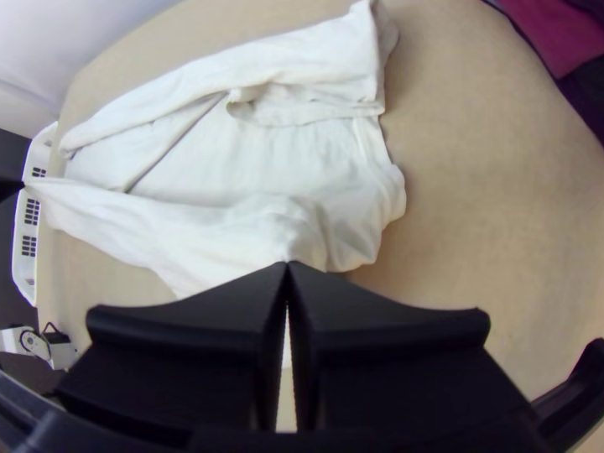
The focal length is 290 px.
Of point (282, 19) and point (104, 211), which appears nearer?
point (282, 19)

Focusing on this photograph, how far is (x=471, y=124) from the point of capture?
0.188 meters

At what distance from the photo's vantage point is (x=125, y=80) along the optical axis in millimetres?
392

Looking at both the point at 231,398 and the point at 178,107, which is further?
the point at 178,107

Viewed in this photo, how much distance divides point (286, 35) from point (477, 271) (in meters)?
0.260

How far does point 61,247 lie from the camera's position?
43.7 centimetres

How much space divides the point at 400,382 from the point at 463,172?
197mm

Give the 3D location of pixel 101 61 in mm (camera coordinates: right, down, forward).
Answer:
(-468, -370, 467)

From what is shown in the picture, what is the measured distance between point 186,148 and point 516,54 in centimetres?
35.6

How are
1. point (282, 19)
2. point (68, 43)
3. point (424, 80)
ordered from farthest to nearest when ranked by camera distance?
point (68, 43), point (282, 19), point (424, 80)

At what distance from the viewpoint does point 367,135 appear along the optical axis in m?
0.217

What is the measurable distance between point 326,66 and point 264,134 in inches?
3.50

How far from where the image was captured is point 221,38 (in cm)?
30.4

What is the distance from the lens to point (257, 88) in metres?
0.244

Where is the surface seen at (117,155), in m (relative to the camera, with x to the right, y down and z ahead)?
(-0.277, -0.099, 0.358)

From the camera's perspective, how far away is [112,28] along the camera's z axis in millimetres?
450

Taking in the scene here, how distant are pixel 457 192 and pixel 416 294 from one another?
0.264 ft

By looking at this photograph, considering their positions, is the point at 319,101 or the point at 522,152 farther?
the point at 319,101

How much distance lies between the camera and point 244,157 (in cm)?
26.7

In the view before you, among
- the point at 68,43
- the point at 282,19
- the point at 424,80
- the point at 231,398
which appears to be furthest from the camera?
the point at 68,43

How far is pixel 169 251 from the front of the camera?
24.7 centimetres

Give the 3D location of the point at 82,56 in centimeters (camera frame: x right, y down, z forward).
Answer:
(-62.5, -46.1, 53.0)

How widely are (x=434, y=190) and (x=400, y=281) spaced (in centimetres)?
7.2
